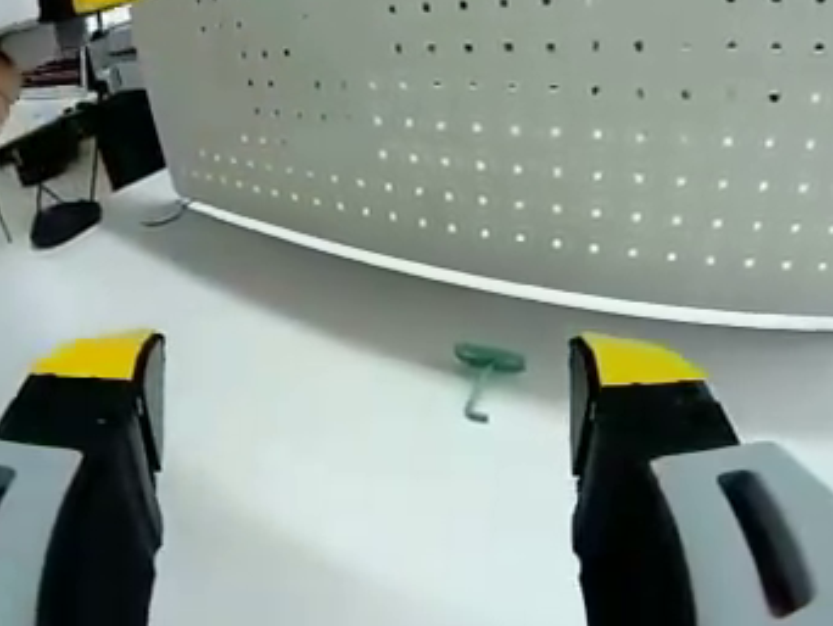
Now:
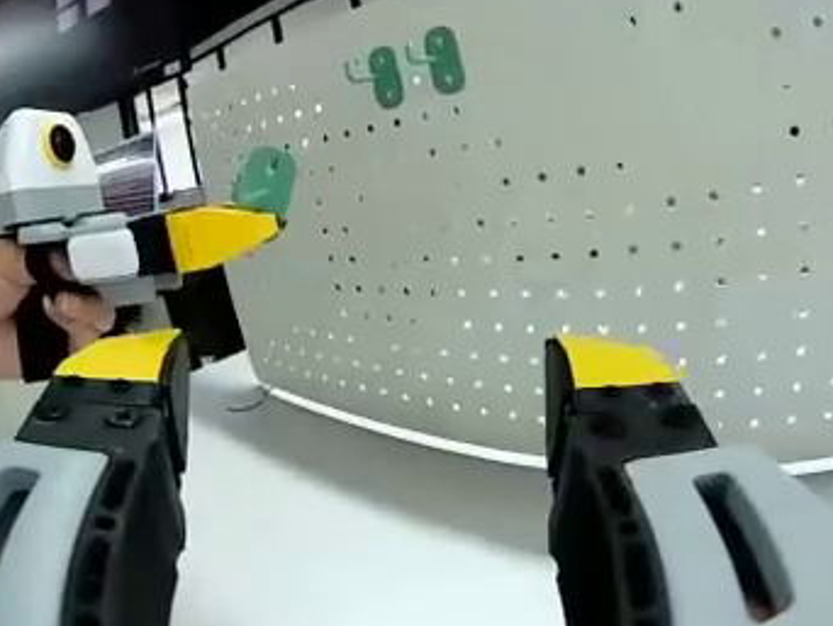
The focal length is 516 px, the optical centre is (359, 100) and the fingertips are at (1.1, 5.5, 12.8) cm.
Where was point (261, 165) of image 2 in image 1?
out of view
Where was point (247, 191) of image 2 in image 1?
out of view
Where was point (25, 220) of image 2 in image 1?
out of view
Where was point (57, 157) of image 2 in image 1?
out of view
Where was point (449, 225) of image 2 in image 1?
[366, 25]
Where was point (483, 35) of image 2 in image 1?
out of view
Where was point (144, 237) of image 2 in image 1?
out of view
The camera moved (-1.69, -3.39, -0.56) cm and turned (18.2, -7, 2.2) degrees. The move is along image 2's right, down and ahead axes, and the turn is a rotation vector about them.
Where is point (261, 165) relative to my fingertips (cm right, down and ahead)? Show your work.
In image 1: out of view, so can't triangulate
Depth by eye ≈ 23.2 cm
Right of the camera = (x − centre x) × depth / focal length = (261 − 359) × 23.2 / 516 = -4.4 cm
Down from the camera = (y − centre y) × depth / focal length = (165 − 100) × 23.2 / 516 = 2.9 cm
Offset = (right, down, depth) − fingertips = (-4.4, 2.9, 23.2) − (1.1, 5.5, 12.8) = (-5.5, -2.6, 10.4) cm
Between the fingers? no
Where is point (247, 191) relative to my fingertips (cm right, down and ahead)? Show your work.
In image 1: out of view, so can't triangulate
Depth by eye ≈ 22.7 cm
Right of the camera ≈ -5.1 cm
Down from the camera ≈ 4.1 cm
Offset = (right, down, depth) − fingertips = (-5.1, 4.1, 22.7) − (1.1, 5.5, 12.8) = (-6.2, -1.4, 9.9) cm
Between the fingers? no
